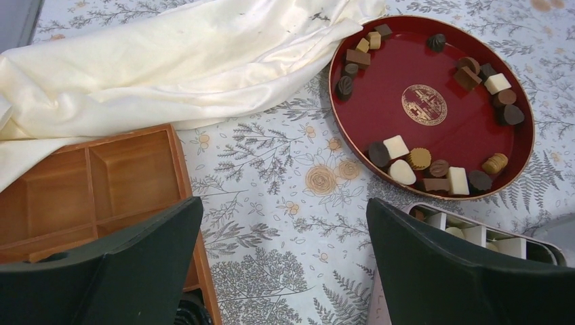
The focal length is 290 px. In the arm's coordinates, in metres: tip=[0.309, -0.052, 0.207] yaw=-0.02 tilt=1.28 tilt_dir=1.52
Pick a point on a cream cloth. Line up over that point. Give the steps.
Cream cloth: at (170, 67)
Going straight down, the gripper lands at: (268, 250)
Error right in the image ≈ -0.130 m
Error up in the image ≈ 0.215 m
Image right, in the arm's axes = (cos(yaw), sin(yaw)) = (cos(-0.02), sin(-0.02)) = (1.000, -0.020)
Image up, in the arm's axes = (-sin(yaw), cos(yaw)) = (0.020, 1.000)
Move = error right * image right + error up * image up = -0.130 * (1.000, -0.020) + 0.215 * (0.020, 1.000) = (-0.126, 0.218) m
New position = tip + move = (0.309, -0.052) + (-0.126, 0.218) = (0.183, 0.166) m
Length of the move = sqrt((-0.126)^2 + 0.218^2) = 0.252 m
Lined up already (within 0.02 m)? 0.252 >= 0.02, so no
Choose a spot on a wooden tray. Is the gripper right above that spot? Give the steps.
Wooden tray: at (129, 176)
Going straight down, the gripper lands at: (268, 250)
Error right in the image ≈ -0.166 m
Error up in the image ≈ 0.081 m
Image right, in the arm's axes = (cos(yaw), sin(yaw)) = (cos(-0.02), sin(-0.02)) = (1.000, -0.020)
Image up, in the arm's axes = (-sin(yaw), cos(yaw)) = (0.020, 1.000)
Move = error right * image right + error up * image up = -0.166 * (1.000, -0.020) + 0.081 * (0.020, 1.000) = (-0.164, 0.084) m
New position = tip + move = (0.309, -0.052) + (-0.164, 0.084) = (0.145, 0.032) m
Length of the move = sqrt((-0.164)^2 + 0.084^2) = 0.184 m
Lined up (within 0.02 m)? 0.184 >= 0.02, so no
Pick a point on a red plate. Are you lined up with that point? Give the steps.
Red plate: at (400, 67)
Going straight down, the gripper lands at: (268, 250)
Error right in the image ≈ 0.196 m
Error up in the image ≈ 0.274 m
Image right, in the arm's axes = (cos(yaw), sin(yaw)) = (cos(-0.02), sin(-0.02)) = (1.000, -0.020)
Image up, in the arm's axes = (-sin(yaw), cos(yaw)) = (0.020, 1.000)
Move = error right * image right + error up * image up = 0.196 * (1.000, -0.020) + 0.274 * (0.020, 1.000) = (0.201, 0.270) m
New position = tip + move = (0.309, -0.052) + (0.201, 0.270) = (0.510, 0.218) m
Length of the move = sqrt(0.201^2 + 0.270^2) = 0.337 m
Lined up (within 0.02 m)? 0.337 >= 0.02, so no
